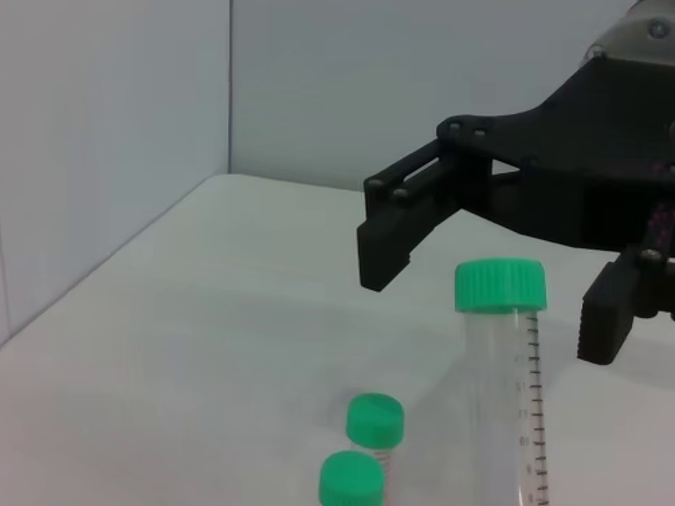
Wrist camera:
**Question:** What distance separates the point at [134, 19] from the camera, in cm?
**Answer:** That's 61.6 cm.

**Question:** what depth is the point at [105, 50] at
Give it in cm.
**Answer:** Roughly 58.2 cm from the viewpoint.

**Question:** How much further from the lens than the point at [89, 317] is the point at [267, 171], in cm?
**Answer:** The point at [267, 171] sits 29.9 cm further back.

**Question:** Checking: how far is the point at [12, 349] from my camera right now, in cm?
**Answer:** About 52.1 cm from the camera.

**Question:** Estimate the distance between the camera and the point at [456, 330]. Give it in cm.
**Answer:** Depth: 59.2 cm.

